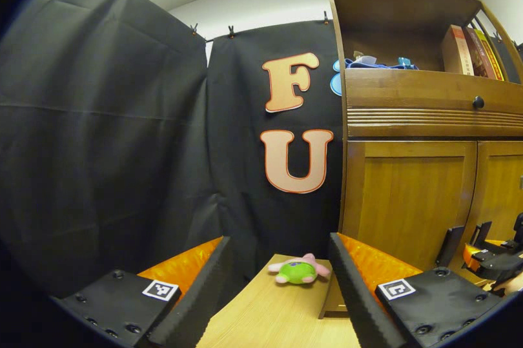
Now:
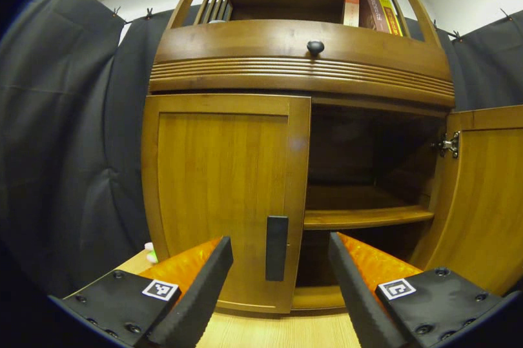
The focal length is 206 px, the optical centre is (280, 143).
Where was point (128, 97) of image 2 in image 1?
[231, 120]
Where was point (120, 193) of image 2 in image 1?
[227, 215]
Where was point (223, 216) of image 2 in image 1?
[412, 237]
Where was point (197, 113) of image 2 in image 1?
[403, 157]
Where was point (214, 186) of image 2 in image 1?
[412, 215]
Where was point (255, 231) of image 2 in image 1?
[431, 244]
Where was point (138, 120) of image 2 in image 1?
[246, 143]
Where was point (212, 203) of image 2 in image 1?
[407, 228]
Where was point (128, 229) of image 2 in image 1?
[232, 249]
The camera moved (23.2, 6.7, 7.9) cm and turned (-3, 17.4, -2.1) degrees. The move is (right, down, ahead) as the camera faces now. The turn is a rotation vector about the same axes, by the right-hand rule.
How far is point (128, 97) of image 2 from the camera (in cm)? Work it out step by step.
Same point in image 1: (231, 120)
Lens distortion: too large to triangulate
Estimated depth ≈ 80.6 cm
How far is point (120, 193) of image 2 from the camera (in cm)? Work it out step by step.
Same point in image 1: (227, 215)
Lens distortion: too large to triangulate
Estimated depth ≈ 75.9 cm
